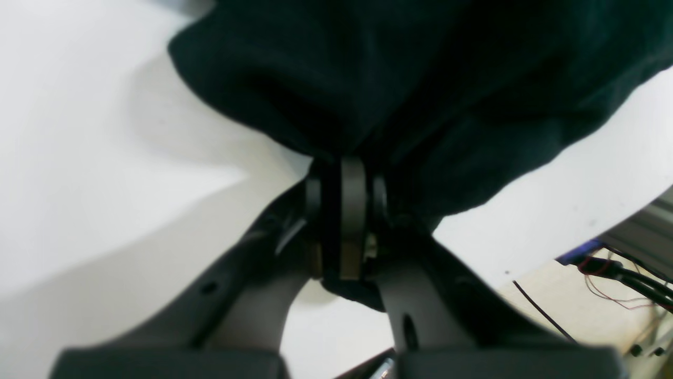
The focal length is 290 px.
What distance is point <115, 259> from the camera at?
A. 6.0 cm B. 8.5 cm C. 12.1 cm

C

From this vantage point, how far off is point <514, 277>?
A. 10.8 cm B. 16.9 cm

B

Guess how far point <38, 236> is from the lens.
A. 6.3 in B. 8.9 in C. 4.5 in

C

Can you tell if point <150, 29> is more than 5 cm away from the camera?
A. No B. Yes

B

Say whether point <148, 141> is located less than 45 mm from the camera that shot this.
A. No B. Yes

A

